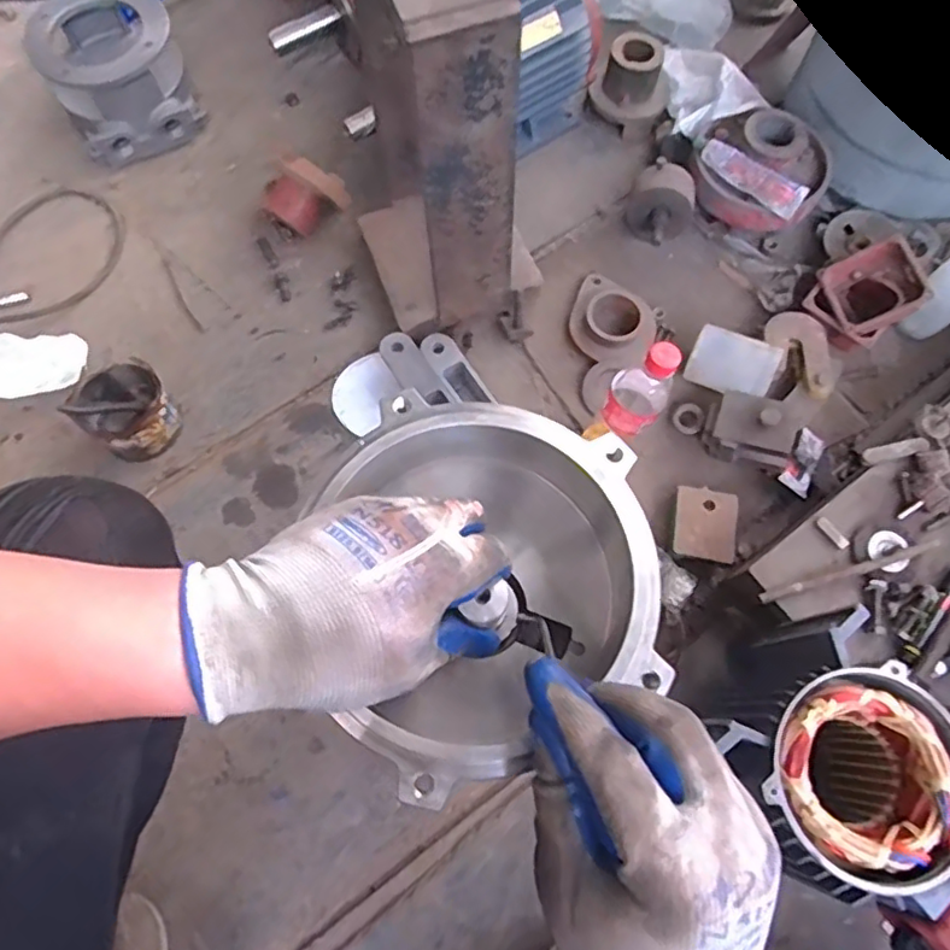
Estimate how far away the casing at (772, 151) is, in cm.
94.8
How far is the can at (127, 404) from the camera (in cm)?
84.7
